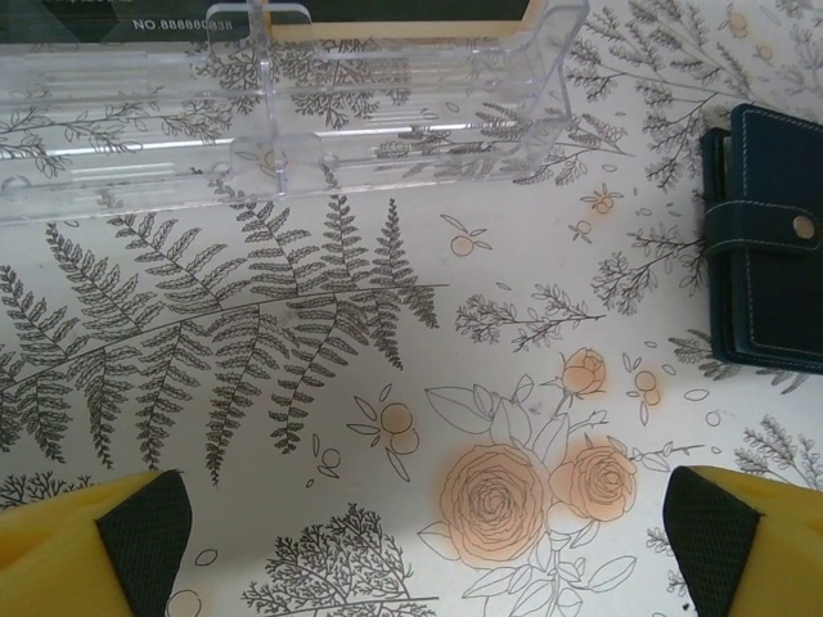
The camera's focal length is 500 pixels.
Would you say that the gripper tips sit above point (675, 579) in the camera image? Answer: yes
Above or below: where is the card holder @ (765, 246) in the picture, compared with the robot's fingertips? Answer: above
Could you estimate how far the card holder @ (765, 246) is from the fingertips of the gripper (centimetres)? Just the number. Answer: 17
